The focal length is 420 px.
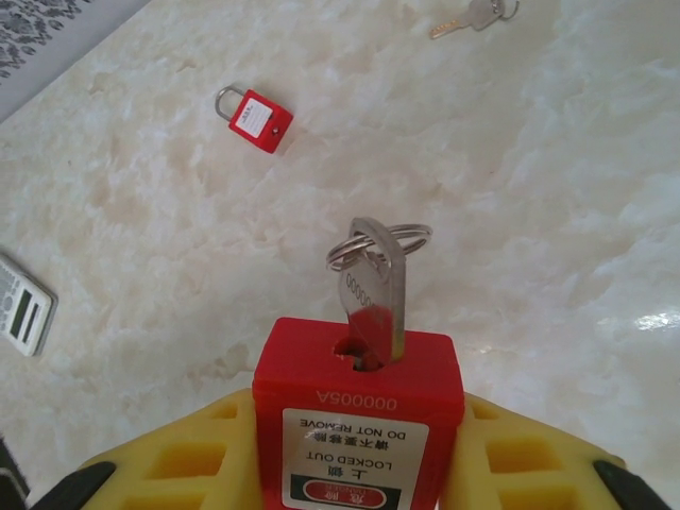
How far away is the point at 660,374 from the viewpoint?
0.22 m

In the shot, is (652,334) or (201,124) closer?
(652,334)

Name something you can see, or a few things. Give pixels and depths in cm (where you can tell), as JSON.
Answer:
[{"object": "red padlock", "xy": [356, 394], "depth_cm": 7.6}, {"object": "white label", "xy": [356, 462]}, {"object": "key", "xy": [372, 292], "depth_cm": 8.3}]

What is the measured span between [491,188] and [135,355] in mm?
369

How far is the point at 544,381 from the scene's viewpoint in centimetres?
25.0

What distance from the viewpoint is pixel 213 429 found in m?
0.07

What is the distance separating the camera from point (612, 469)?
6.4 centimetres

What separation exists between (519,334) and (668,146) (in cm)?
13.6

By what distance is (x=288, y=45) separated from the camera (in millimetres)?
375

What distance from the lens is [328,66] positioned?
0.35m

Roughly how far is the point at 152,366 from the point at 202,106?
262mm

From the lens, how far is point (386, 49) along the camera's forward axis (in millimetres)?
328

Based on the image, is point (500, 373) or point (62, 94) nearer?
point (500, 373)

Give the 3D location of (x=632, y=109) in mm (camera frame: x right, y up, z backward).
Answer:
(173, 89, -245)

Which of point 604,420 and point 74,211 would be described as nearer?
point 604,420

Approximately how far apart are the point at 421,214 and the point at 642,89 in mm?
149

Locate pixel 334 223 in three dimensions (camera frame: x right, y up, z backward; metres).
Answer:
(-0.005, 0.028, -0.331)

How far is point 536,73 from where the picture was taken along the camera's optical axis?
0.895 feet
